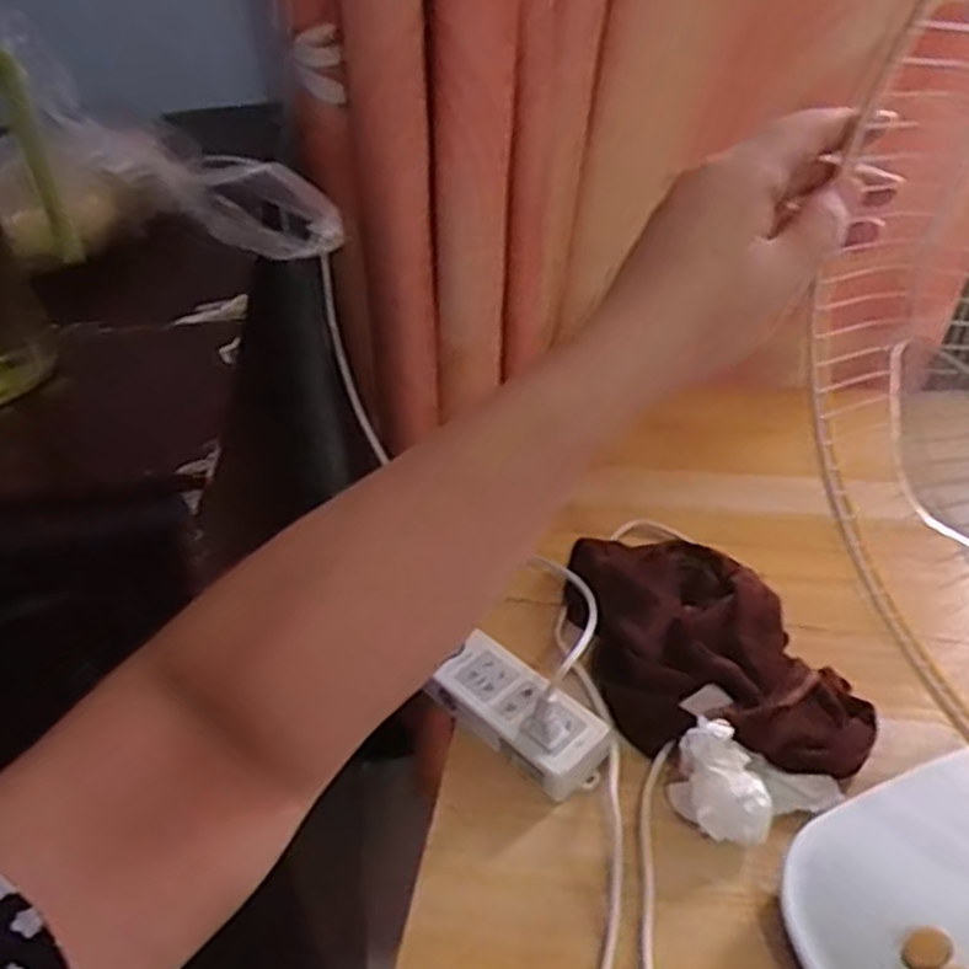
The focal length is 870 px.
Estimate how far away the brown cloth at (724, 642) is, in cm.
63.5
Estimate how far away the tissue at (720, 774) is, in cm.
54.0
